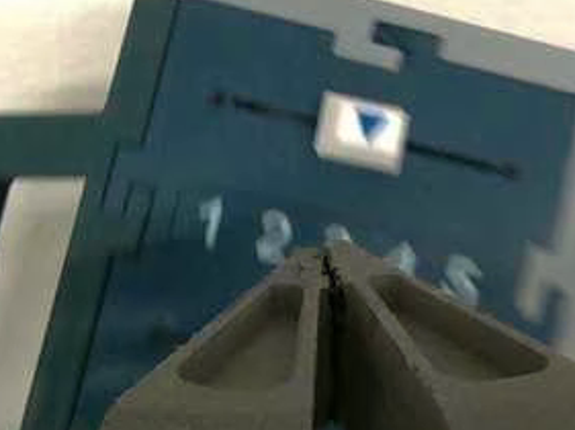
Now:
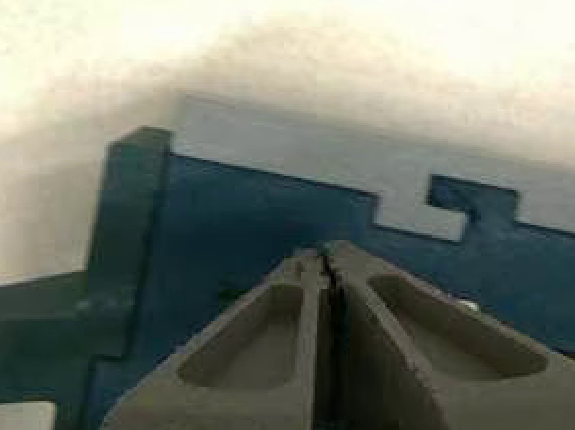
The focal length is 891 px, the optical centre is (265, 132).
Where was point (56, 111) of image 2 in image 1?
[82, 33]
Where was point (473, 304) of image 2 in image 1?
[406, 117]
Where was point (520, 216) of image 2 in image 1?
[444, 55]
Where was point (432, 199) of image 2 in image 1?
[377, 39]
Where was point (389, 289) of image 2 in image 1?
on the gripper
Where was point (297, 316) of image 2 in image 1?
on the gripper
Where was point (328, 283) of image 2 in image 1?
on the gripper
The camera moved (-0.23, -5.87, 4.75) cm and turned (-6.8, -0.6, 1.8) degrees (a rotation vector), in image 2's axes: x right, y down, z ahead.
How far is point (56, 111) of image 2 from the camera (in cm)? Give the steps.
Same point in image 1: (82, 33)
Lens distortion: small
Corrected for the turn = (82, 33) rotated by (6.8, 0.6, -1.8) degrees = (83, -70)
Disparity in y = -70 − 111 = -181 px
Pixels from centre = -70 − 132 = -202 px
Depth = (focal length × move down − pixels from centre × move ahead) / disparity = (891 × (-5.87) − (-202) × 4.75) / (-181) = (-5230.17 − (-959.5)) / (-181) = -4270.67 / (-181) = 23.6 cm
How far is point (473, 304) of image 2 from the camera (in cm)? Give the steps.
Same point in image 1: (406, 117)
Lens distortion: small
Corrected for the turn = (406, 117) rotated by (6.8, 0.6, -1.8) degrees = (415, 6)
Disparity in y = 6 − 304 = -298 px
Pixels from centre = 6 − 132 = -126 px
Depth = (focal length × move down − pixels from centre × move ahead) / disparity = (891 × (-5.87) − (-126) × 4.75) / (-298) = (-5230.17 − (-598.5)) / (-298) = -4631.67 / (-298) = 15.5 cm
